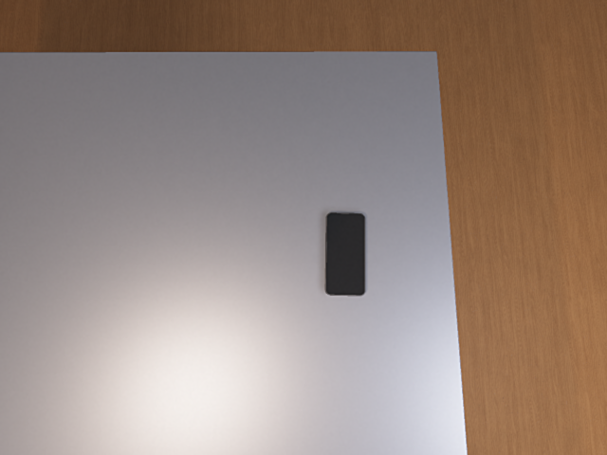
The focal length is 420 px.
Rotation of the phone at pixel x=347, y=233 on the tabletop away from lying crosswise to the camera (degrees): 89
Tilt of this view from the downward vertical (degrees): 9
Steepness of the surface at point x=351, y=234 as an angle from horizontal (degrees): 0
